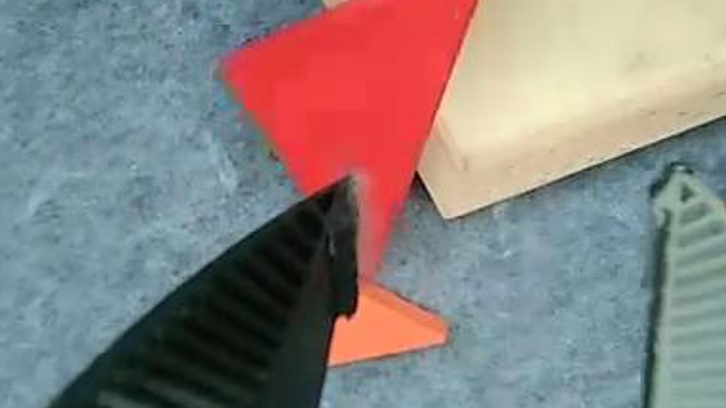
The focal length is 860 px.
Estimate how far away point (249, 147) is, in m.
0.211
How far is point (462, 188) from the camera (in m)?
0.208
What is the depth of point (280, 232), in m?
0.116
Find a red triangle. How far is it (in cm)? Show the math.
Pixel: (344, 88)
Edges: (255, 42), (437, 108)
Span in pixels = sqrt((437 - 255)^2 + (108 - 42)^2) = 194 px
True span: about 4.2 cm
Distance from the camera = focal length * true span / span in pixels = 860 * 4.2 / 194 = 18.6 cm
